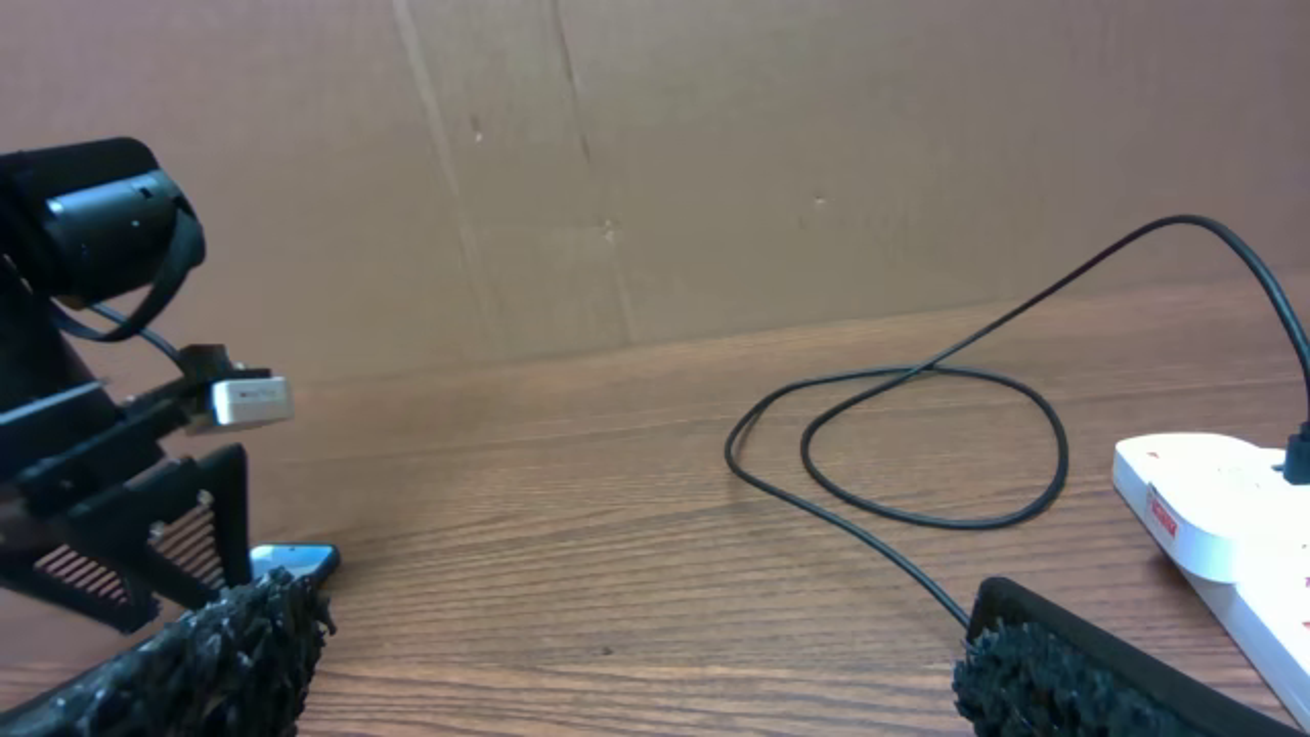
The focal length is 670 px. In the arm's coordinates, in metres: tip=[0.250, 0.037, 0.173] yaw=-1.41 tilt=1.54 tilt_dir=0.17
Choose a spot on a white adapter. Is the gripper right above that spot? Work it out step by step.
White adapter: at (1216, 504)
Spot straight below the gripper: below the picture
Error right in the picture ~ 0.204 m
Error up in the picture ~ 0.144 m
Picture right, in the arm's axes = (cos(yaw), sin(yaw)) = (cos(-1.41), sin(-1.41)) = (0.160, -0.987)
Picture up, in the arm's axes = (-sin(yaw), cos(yaw)) = (0.987, 0.160)
Move = error right * picture right + error up * picture up = 0.204 * (0.160, -0.987) + 0.144 * (0.987, 0.160) = (0.175, -0.178) m
Goal = tip + move = (0.250, 0.037) + (0.175, -0.178) = (0.425, -0.141) m
Length of the move = sqrt(0.175**2 + (-0.178)**2) = 0.250 m
Lined up (within 0.02 m)? 0.250 >= 0.02, so no
